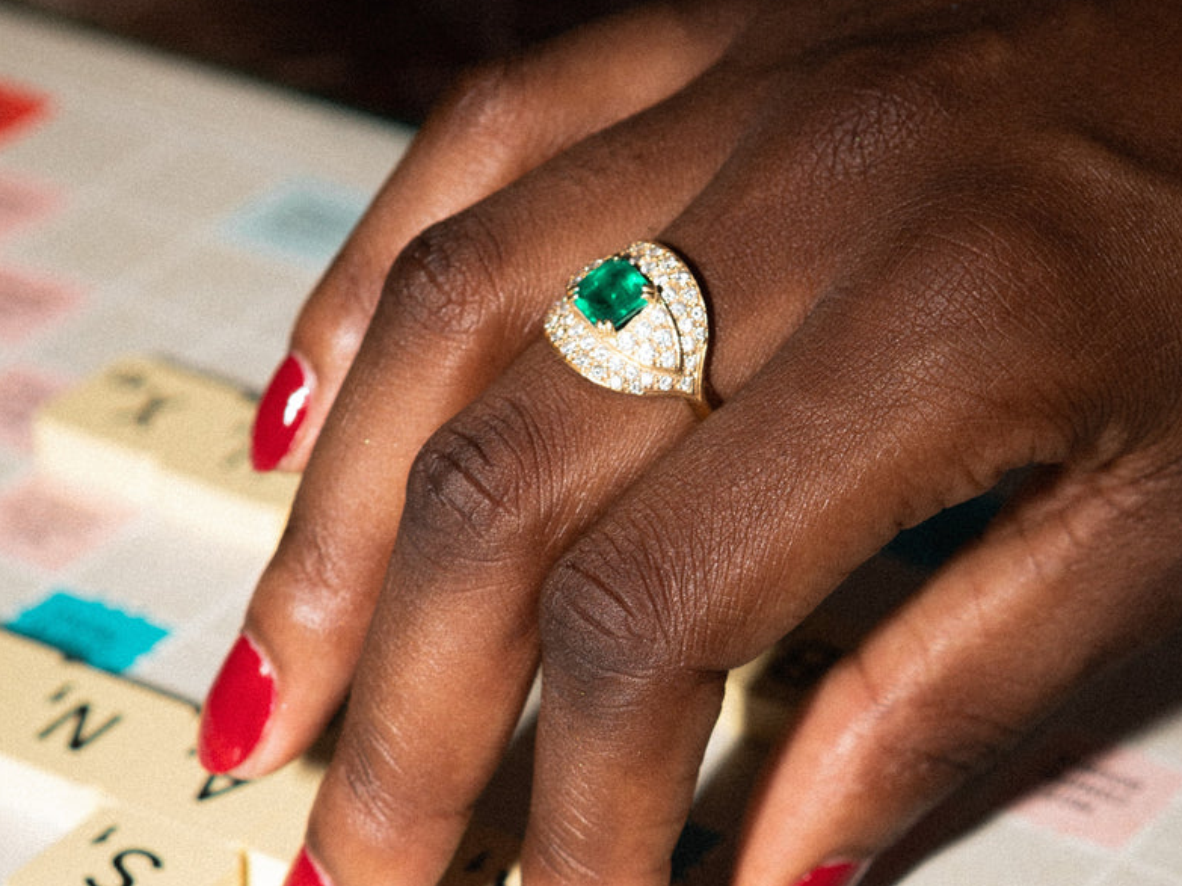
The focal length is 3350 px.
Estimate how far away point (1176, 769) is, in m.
0.354
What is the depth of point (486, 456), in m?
0.307
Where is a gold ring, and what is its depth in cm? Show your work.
Position in the image: (637, 325)
Opposite edges: (574, 279), (713, 402)
Size in the image = √((713 - 574)² + (402 - 279)²) = 186 px
Real size ≈ 1.7 cm
Depth = focal length · real size / size in the image = 3350 · 1.7 / 186 = 30.6 cm
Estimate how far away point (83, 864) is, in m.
0.325
